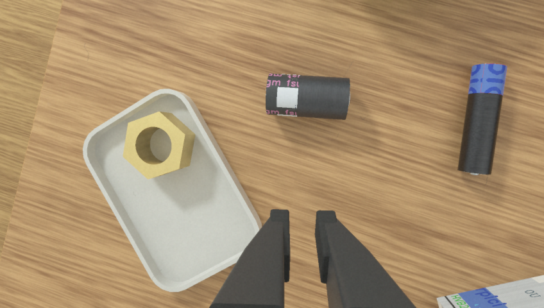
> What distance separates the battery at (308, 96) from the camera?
8.2 inches
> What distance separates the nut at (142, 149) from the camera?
9.2 inches
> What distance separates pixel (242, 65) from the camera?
9.3 inches
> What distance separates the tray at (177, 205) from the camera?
9.6 inches
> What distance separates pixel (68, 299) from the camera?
10.3 inches
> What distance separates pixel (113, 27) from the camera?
9.6 inches
